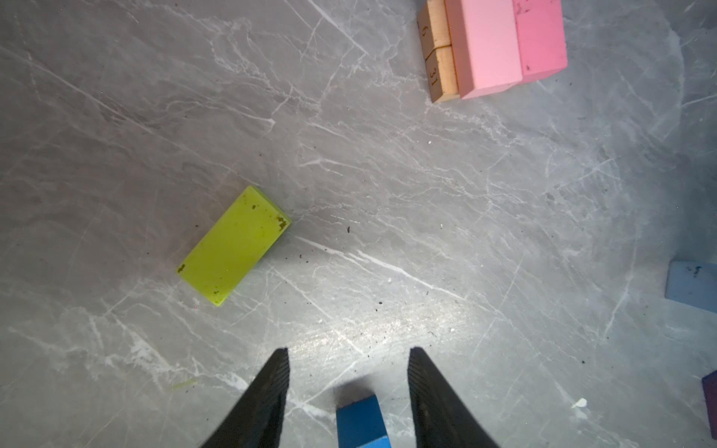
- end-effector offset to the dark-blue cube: right 1 centimeter / down 9 centimeters / forward 3 centimeters
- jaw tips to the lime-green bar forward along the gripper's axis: 6 centimeters
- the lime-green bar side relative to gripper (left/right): left
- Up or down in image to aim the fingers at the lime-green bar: up
